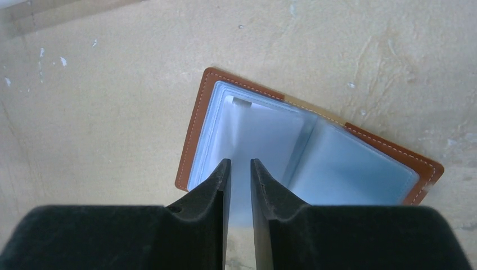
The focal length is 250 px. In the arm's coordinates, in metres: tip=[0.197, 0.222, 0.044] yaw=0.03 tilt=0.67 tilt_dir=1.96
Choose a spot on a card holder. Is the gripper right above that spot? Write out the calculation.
Card holder: at (337, 164)
Going straight down, the gripper lands at: (247, 154)
Offset right in the image ≈ 0.057 m
Offset up in the image ≈ 0.000 m
Image right, in the arm's axes = (cos(yaw), sin(yaw)) = (cos(0.03), sin(0.03)) = (1.000, 0.030)
Image up, in the arm's axes = (-sin(yaw), cos(yaw)) = (-0.030, 1.000)
Move = offset right × image right + offset up × image up = 0.057 × (1.000, 0.030) + 0.000 × (-0.030, 1.000) = (0.057, 0.002) m
Goal = tip + move = (0.197, 0.222) + (0.057, 0.002) = (0.254, 0.224) m
Distance to move = √(0.057² + 0.002²) = 0.057 m
Lined up (within 0.02 m)? 0.057 ≥ 0.02, so no
